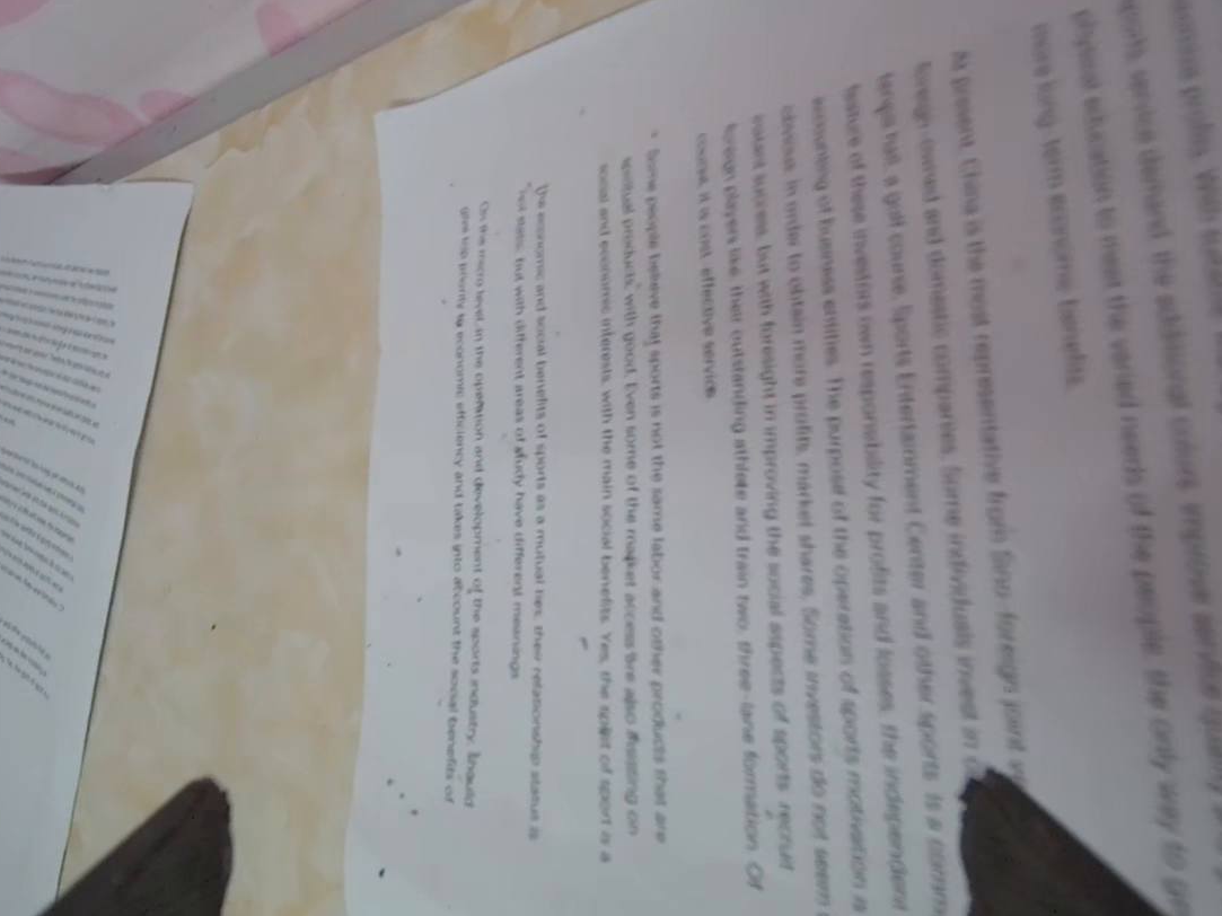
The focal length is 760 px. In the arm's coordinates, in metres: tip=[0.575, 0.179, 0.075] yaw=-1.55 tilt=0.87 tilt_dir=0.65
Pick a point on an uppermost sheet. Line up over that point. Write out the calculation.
Uppermost sheet: at (1029, 313)
Spot straight below the gripper: (764, 727)
Gap right in the picture ≈ 0.050 m
Gap up in the picture ≈ 0.067 m
Picture right, in the arm's axes = (cos(yaw), sin(yaw)) = (cos(-1.55), sin(-1.55)) = (0.021, -1.000)
Picture up, in the arm's axes = (-sin(yaw), cos(yaw)) = (1.000, 0.021)
Move = gap right * picture right + gap up * picture up = 0.050 * (0.021, -1.000) + 0.067 * (1.000, 0.021) = (0.068, -0.049) m
New position = tip + move = (0.575, 0.179) + (0.068, -0.049) = (0.643, 0.130) m
Distance to move = sqrt(0.068^2 + (-0.049)^2) = 0.084 m
Already lined up (within 0.02 m)? 0.084 >= 0.02, so no
